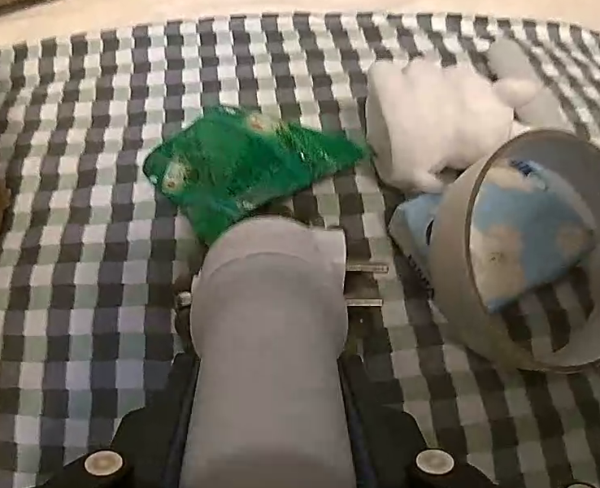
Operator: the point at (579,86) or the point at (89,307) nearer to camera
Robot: point at (89,307)
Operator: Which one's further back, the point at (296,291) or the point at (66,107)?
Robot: point at (66,107)
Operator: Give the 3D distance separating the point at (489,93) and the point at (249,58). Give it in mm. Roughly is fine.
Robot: 133
